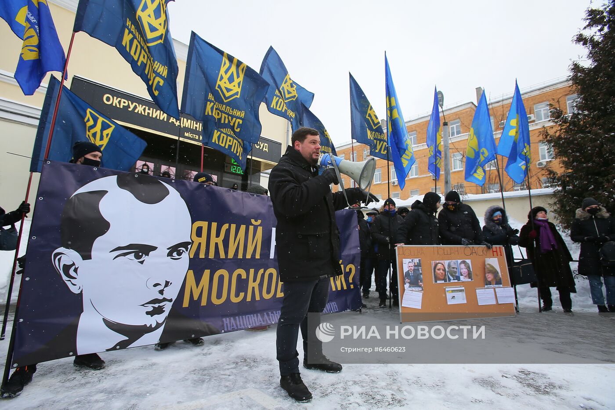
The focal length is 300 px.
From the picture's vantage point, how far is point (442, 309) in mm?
4230

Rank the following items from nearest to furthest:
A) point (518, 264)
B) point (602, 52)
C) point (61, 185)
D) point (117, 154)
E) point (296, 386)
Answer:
point (296, 386)
point (61, 185)
point (117, 154)
point (518, 264)
point (602, 52)

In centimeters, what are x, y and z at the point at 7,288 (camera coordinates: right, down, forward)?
(-544, 151, 552)

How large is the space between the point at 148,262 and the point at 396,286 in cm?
415

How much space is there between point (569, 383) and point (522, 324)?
2.18 meters

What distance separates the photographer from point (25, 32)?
2.67 m

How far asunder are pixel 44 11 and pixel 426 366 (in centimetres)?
455

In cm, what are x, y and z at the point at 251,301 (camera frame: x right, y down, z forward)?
(-63, 108, 340)

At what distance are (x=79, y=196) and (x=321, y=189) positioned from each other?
1.99 meters

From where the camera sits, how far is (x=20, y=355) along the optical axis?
2100 mm

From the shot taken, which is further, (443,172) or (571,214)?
(443,172)

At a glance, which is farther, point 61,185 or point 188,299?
point 188,299

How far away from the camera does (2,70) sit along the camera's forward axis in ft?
22.7

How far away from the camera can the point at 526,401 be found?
6.59 feet

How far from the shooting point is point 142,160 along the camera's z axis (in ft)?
30.7

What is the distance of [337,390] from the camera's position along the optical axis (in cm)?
214

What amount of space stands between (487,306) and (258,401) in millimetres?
3948

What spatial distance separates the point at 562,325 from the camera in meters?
4.18

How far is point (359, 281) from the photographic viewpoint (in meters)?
4.59

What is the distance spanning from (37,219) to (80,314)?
0.80m

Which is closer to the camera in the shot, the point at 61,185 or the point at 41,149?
the point at 61,185

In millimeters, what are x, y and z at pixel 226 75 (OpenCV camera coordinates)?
(-1274, -2042, 4816)

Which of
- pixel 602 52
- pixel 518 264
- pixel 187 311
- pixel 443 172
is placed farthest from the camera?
pixel 443 172
